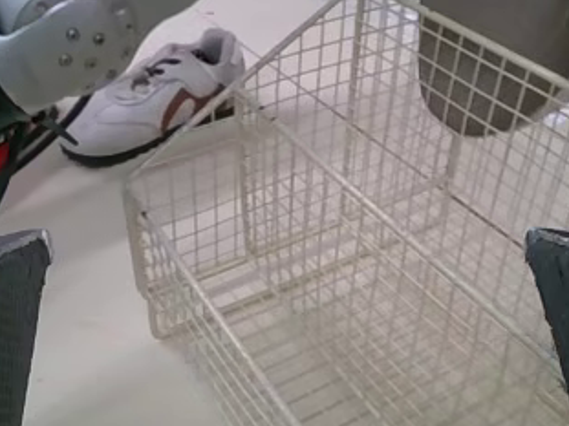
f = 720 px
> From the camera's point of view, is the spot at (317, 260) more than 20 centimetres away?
Yes
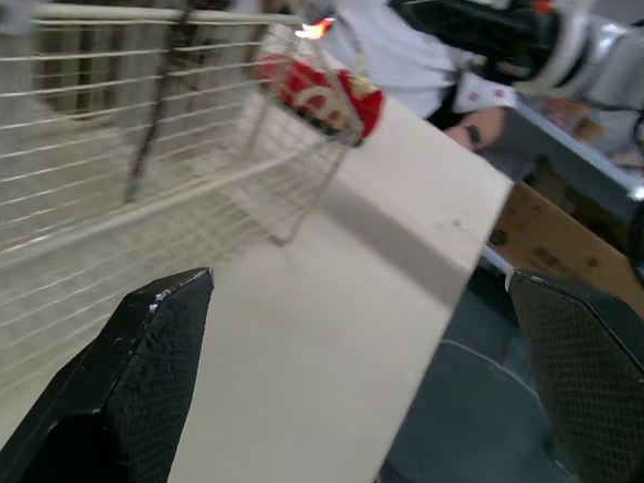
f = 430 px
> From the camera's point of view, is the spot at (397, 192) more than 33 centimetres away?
Yes
